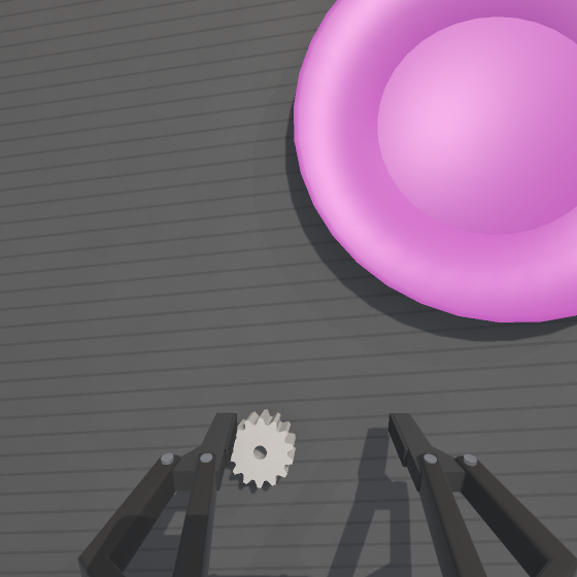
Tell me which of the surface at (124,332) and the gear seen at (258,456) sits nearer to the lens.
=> The gear seen at (258,456).
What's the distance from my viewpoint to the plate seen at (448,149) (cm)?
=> 19 cm.
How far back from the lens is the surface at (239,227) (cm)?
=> 20 cm.
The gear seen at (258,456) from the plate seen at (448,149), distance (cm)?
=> 19 cm.
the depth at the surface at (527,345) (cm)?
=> 18 cm.
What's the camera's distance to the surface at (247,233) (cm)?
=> 20 cm.
